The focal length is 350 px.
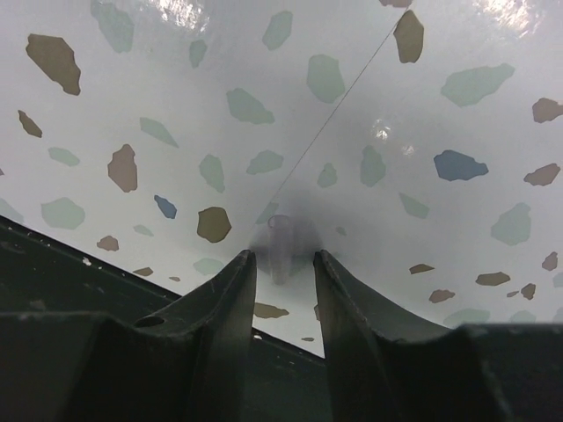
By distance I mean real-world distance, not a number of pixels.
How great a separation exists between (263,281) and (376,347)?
112 mm

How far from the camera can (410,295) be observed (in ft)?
0.53

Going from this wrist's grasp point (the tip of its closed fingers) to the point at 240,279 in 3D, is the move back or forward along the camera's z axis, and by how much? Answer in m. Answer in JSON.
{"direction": "back", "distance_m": 0.039}

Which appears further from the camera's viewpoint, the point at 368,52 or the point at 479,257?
the point at 479,257

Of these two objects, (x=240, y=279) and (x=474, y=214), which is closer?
(x=240, y=279)

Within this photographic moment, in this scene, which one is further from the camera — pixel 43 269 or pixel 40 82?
pixel 43 269

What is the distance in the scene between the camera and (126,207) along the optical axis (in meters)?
0.14

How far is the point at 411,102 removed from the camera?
0.365 ft

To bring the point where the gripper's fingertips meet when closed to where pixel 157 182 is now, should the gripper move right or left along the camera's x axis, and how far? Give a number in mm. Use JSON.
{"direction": "left", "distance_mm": 50}

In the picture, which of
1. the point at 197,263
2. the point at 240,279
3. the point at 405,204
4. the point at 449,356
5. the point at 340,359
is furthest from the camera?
the point at 197,263

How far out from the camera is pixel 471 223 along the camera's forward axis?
0.447 ft

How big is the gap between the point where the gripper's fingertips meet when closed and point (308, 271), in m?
0.01

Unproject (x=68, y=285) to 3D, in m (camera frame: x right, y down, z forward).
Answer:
(-0.109, 0.034, 0.170)

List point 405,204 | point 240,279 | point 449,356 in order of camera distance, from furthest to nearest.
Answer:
point 405,204 > point 240,279 > point 449,356

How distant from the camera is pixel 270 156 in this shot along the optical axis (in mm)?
126

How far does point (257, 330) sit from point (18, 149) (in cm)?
13.4

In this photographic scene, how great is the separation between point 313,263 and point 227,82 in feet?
0.27

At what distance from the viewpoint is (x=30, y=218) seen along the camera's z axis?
0.497 feet

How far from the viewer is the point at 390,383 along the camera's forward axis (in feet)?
0.18

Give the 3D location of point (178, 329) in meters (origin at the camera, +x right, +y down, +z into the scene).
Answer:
(-0.022, 0.023, 0.069)

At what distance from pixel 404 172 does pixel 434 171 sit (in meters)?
0.01

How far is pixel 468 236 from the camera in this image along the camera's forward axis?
0.14 meters

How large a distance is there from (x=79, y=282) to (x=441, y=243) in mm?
169

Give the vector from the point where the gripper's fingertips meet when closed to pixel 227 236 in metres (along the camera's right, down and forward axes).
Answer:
(-0.025, -0.009, -0.001)

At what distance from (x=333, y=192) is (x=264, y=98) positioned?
43mm

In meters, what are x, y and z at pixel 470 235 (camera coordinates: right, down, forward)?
(0.074, 0.008, 0.139)

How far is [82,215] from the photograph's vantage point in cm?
14.8
